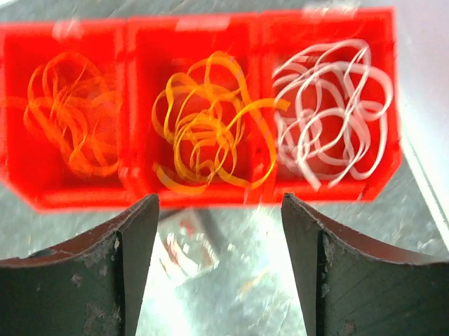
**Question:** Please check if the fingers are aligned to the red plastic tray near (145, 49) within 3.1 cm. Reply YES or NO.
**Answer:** NO

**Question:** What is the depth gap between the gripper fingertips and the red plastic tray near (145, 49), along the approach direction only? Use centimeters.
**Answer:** ~17.8 cm

